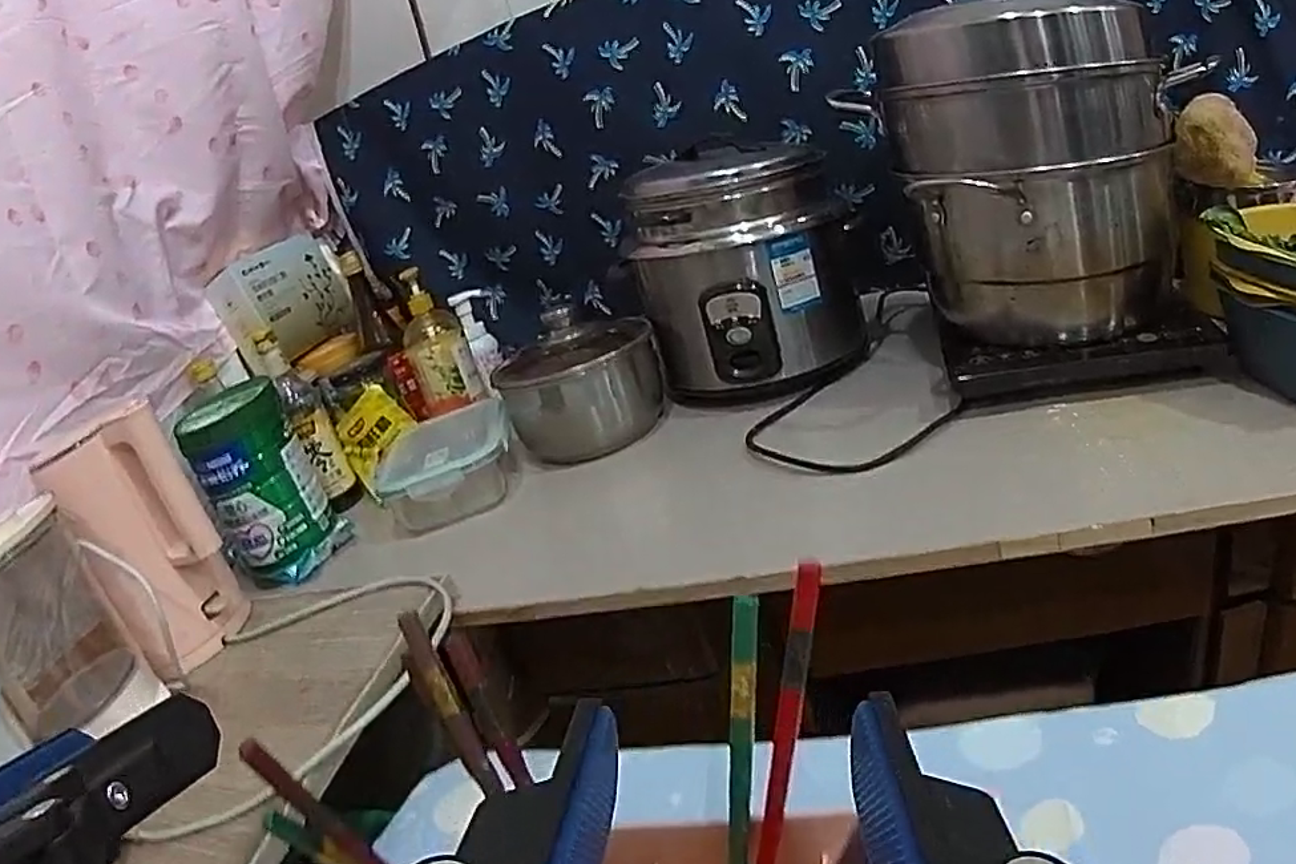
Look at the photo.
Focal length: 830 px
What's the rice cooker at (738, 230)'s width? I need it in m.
Somewhere near 0.226 m.
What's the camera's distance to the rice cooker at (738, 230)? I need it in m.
Looks like 0.794 m.
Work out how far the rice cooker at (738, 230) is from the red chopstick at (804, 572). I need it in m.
About 0.625 m apart.
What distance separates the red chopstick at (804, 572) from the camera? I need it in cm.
Somewhere near 25.0 cm.
